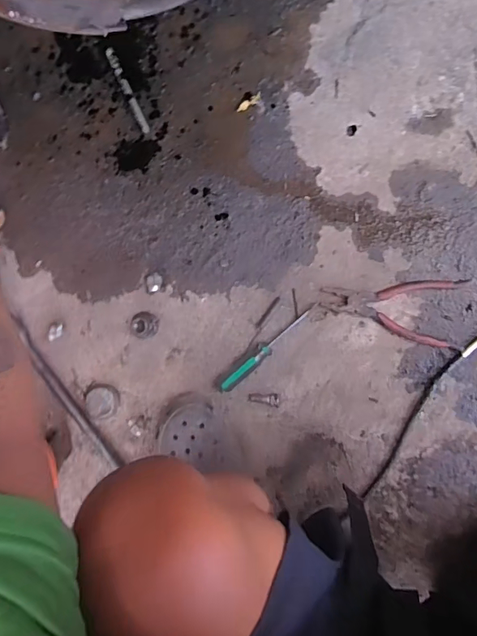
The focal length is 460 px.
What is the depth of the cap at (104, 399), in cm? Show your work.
Opposite edges: (101, 383), (101, 420)
Actual size across the view ≈ 5.5 cm
Size in the image = 420 - 383 = 37 px
Depth = focal length × actual size / size in the image = 460 × 5.5 / 37 = 68.4 cm
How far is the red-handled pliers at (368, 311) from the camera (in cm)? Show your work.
Opposite edges: (324, 287), (462, 287)
Actual size across the view ≈ 18.8 cm
Size in the image = 462 - 324 = 138 px
Depth = focal length × actual size / size in the image = 460 × 18.8 / 138 = 62.7 cm
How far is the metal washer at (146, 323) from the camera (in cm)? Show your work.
Opposite edges: (129, 325), (158, 325)
Actual size across the view ≈ 4.3 cm
Size in the image = 158 - 129 = 29 px
Depth = focal length × actual size / size in the image = 460 × 4.3 / 29 = 68.2 cm
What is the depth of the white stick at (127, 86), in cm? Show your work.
Opposite edges: (107, 47), (147, 135)
Actual size across the view ≈ 14.6 cm
Size in the image = √((147 - 107)² + (135 - 47)²) = 97 px
Depth = focal length × actual size / size in the image = 460 × 14.6 / 97 = 69.2 cm
